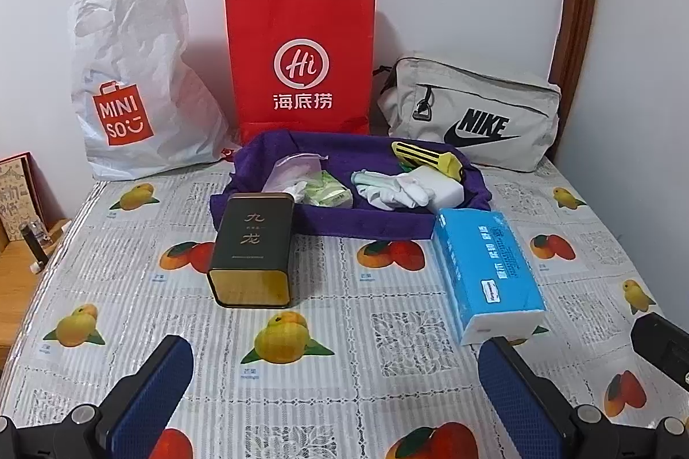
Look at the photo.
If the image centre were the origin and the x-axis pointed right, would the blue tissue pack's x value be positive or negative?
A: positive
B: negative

A

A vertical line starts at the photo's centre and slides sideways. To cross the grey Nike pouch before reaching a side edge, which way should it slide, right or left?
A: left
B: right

B

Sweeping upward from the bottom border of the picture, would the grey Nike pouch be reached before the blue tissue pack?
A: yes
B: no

B

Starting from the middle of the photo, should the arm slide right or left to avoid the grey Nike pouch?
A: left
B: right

A

